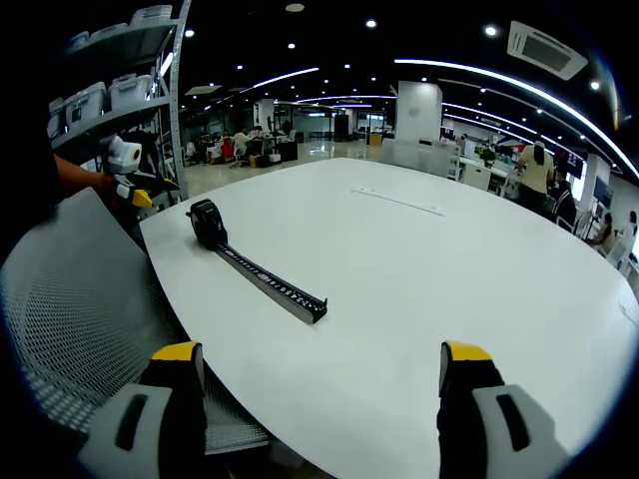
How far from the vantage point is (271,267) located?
1.045 feet

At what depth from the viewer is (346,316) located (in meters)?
0.241

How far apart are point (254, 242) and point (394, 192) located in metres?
0.495

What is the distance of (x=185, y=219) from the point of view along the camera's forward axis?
19.31 inches

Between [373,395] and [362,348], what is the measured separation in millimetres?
55

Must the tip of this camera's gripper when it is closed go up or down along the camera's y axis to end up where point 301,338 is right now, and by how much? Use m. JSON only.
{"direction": "down", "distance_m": 0.038}

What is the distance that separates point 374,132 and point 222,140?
13.820 ft

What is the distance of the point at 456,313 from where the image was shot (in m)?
0.232

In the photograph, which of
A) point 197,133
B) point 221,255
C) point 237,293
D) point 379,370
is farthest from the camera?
point 197,133

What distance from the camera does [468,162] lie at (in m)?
2.213

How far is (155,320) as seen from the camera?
0.213m

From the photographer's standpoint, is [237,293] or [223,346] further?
[237,293]

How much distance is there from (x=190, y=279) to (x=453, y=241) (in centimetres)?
50.9

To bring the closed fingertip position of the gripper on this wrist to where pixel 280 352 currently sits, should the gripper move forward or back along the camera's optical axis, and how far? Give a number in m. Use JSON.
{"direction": "forward", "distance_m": 0.072}

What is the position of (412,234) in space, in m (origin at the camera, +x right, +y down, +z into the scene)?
(0.190, -0.028, 0.415)

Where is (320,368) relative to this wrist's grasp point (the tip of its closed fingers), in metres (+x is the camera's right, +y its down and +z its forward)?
(-0.006, 0.057, 0.057)

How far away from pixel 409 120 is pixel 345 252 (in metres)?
5.278

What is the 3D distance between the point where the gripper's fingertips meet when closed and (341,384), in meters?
0.081

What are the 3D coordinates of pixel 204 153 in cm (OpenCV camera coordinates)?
(-346.7, -276.3, 503.1)

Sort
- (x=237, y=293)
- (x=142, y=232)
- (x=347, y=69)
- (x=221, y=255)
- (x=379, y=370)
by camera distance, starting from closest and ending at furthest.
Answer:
1. (x=379, y=370)
2. (x=237, y=293)
3. (x=221, y=255)
4. (x=142, y=232)
5. (x=347, y=69)

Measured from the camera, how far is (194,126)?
485.4 centimetres

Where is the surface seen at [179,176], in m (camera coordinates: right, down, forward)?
(-0.801, -0.399, 0.932)

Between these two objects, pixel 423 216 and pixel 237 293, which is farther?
pixel 423 216

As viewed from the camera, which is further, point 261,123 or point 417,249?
point 261,123

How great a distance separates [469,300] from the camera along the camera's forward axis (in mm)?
249

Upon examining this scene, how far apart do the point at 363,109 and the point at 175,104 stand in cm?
585.6

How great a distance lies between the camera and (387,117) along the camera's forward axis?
16.162 ft
